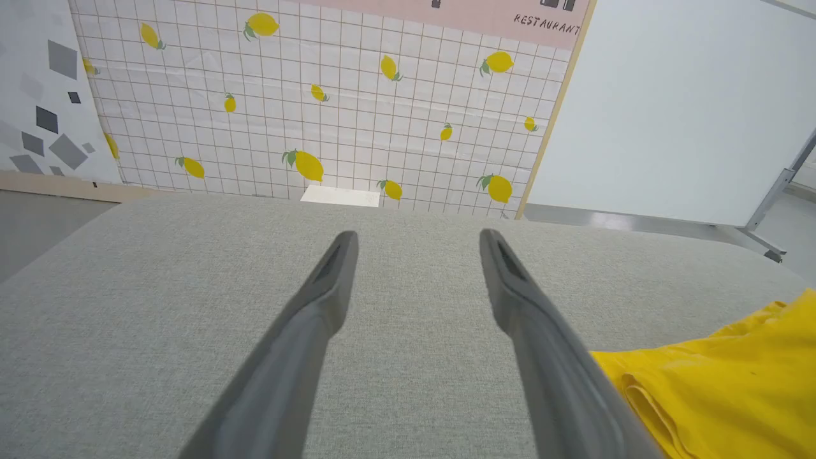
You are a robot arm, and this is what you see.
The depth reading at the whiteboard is 104.9 cm.
